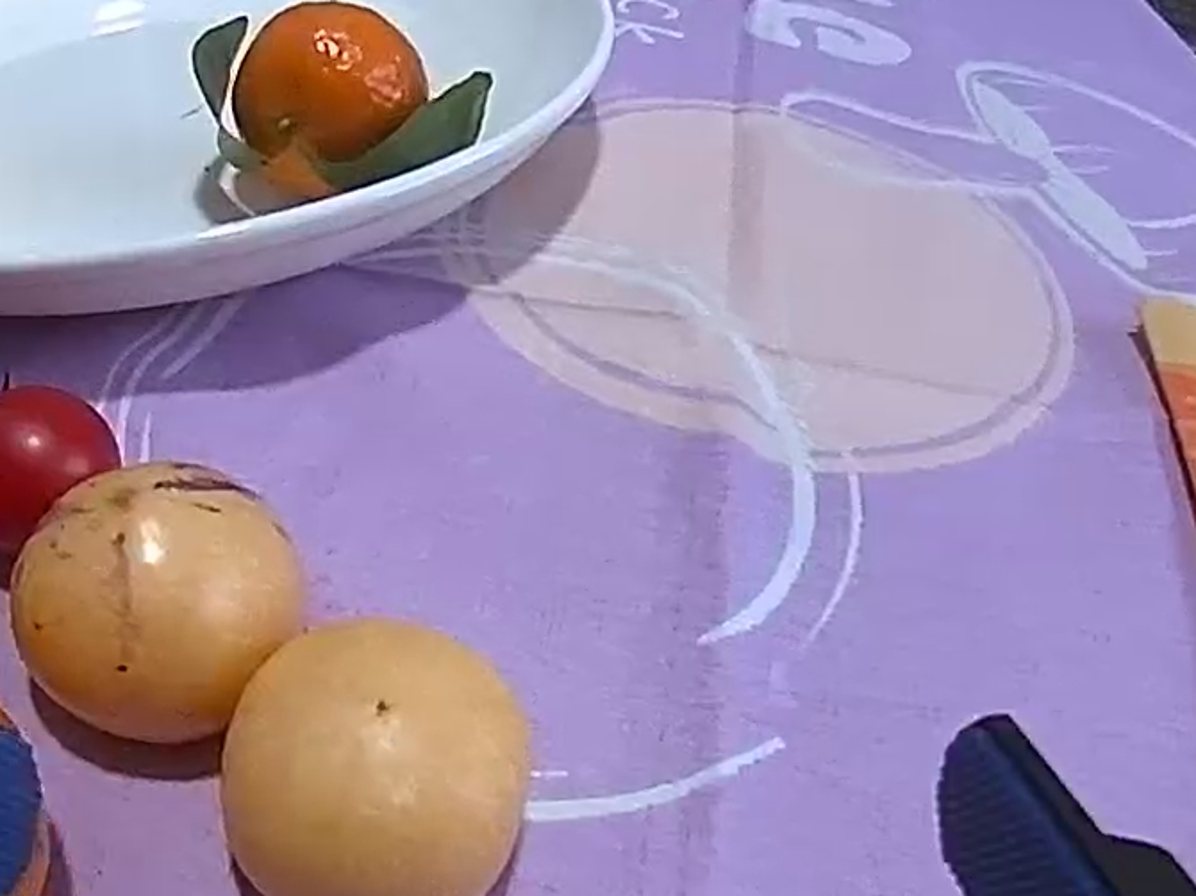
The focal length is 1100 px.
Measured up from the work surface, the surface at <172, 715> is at 16 mm.
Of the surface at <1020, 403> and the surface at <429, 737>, the surface at <429, 737> is higher.
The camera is 151 mm above the work surface.
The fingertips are 36 mm off the work surface.
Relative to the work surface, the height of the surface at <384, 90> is 43 mm.
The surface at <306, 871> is 19 mm above the work surface.
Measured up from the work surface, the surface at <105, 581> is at 32 mm.
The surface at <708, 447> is 0 mm above the work surface.
